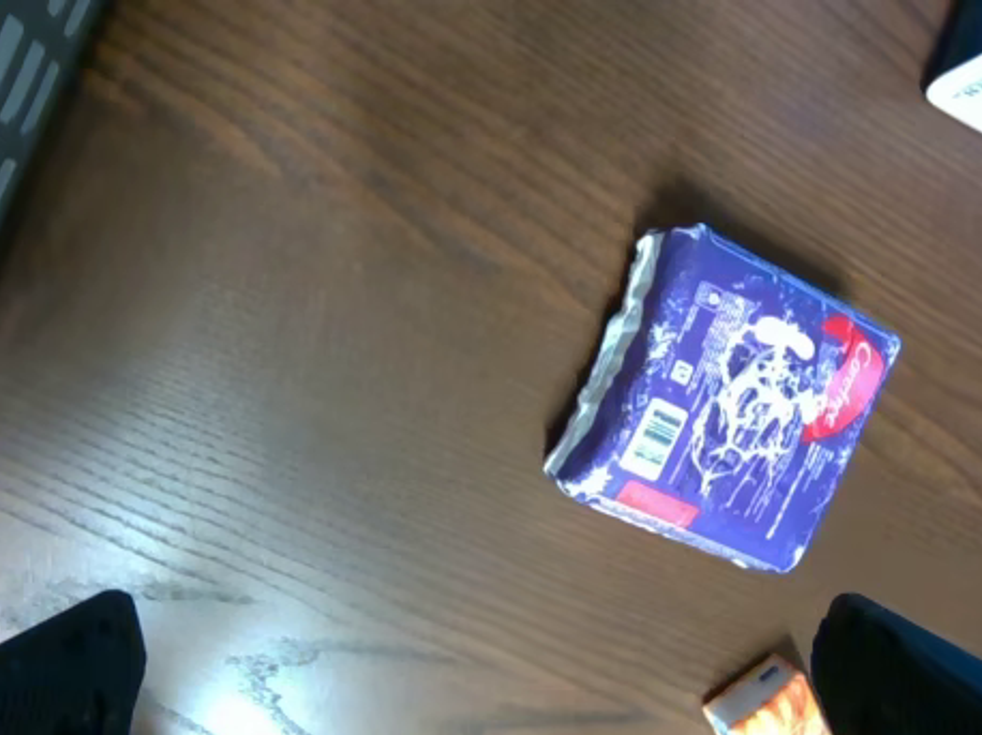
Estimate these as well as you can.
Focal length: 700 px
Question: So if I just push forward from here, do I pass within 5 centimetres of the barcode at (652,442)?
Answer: Nope

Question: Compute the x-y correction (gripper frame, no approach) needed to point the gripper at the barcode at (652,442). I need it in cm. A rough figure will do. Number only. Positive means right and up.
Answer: (8, -8)

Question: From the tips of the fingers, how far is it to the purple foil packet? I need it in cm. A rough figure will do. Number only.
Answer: 24

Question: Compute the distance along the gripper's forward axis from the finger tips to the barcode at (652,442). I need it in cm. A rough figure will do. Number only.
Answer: 19

